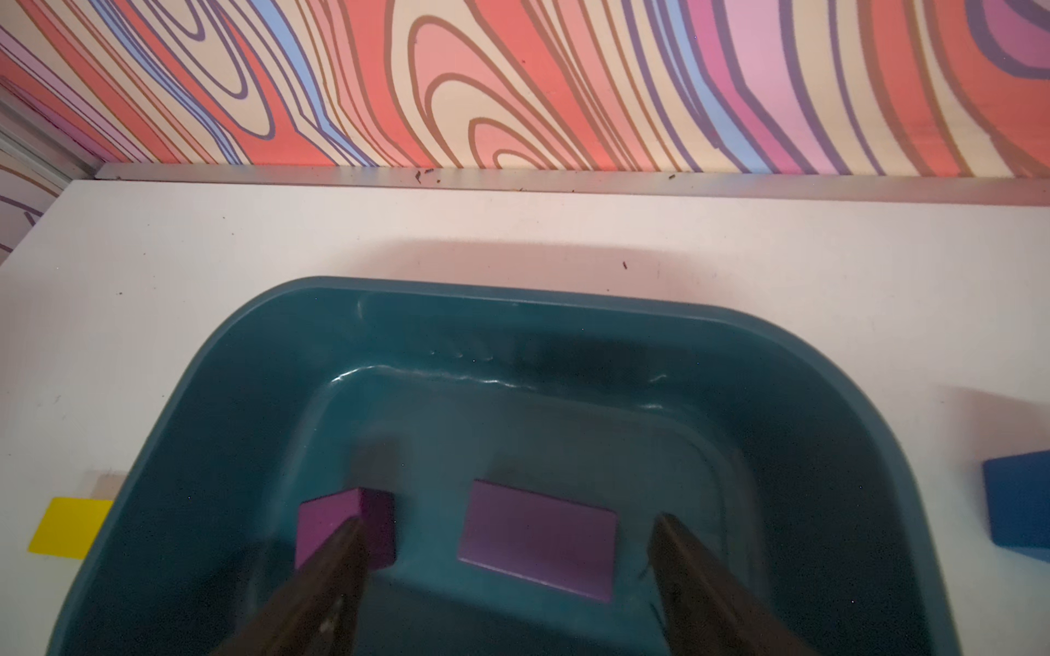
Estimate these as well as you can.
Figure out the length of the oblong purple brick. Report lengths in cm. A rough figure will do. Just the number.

6

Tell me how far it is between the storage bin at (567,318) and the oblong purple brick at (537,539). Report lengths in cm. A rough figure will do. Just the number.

8

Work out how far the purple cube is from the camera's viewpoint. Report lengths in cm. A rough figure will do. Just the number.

15

